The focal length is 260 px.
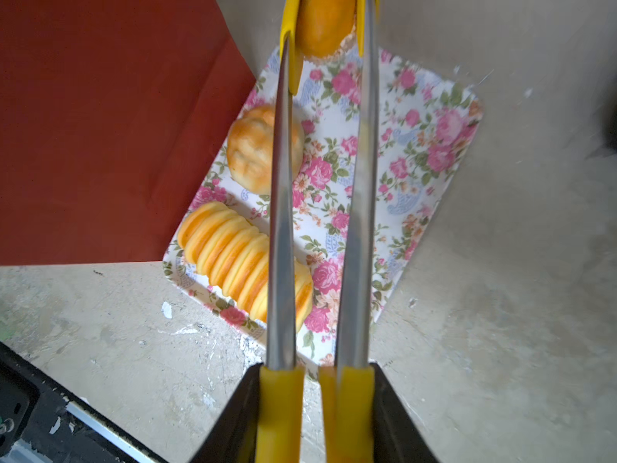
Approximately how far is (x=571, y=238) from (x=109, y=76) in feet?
1.255

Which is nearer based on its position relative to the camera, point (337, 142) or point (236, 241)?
point (236, 241)

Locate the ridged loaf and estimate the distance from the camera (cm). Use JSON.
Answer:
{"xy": [230, 256], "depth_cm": 23.4}

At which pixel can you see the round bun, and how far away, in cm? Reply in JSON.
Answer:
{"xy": [250, 148], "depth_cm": 23.1}

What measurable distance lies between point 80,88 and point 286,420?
7.16 inches

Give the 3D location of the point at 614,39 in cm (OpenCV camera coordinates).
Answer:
(29.7, -17.3, 24.8)

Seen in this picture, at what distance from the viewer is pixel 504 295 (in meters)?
0.243

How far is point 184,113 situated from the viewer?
0.715 ft

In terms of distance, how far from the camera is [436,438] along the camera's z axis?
24.2 centimetres

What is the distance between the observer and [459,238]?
0.826 feet

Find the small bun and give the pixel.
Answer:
(324, 23)

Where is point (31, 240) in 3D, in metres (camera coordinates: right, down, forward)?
(-0.161, 0.005, 0.151)

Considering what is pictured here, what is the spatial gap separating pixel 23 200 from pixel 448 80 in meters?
0.330

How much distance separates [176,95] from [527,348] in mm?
364

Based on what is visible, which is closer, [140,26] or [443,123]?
[140,26]

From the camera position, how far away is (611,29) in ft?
0.818

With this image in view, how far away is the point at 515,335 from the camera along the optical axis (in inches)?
9.43

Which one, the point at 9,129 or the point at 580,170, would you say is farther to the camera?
the point at 580,170

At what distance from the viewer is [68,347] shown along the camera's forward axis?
0.292 meters

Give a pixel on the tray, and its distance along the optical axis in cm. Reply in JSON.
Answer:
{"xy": [422, 161], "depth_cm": 25.8}

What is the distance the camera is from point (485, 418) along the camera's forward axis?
23.8 centimetres
